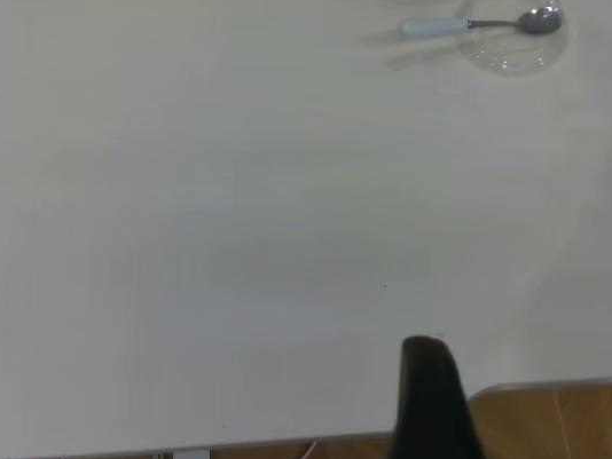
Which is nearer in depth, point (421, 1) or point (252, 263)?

point (252, 263)

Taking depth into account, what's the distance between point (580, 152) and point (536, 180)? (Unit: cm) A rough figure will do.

4cm

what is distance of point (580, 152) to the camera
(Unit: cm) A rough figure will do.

53cm

